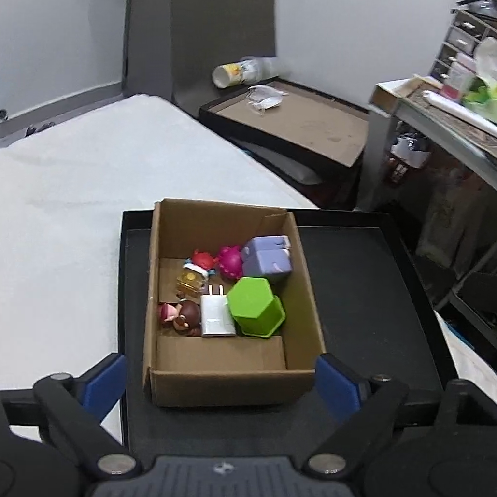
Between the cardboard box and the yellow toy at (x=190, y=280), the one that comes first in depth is the cardboard box.
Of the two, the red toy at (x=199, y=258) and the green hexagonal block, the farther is the red toy.
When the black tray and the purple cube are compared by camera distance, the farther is the black tray.
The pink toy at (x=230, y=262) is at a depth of 423 mm.
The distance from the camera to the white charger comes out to 387 mm.
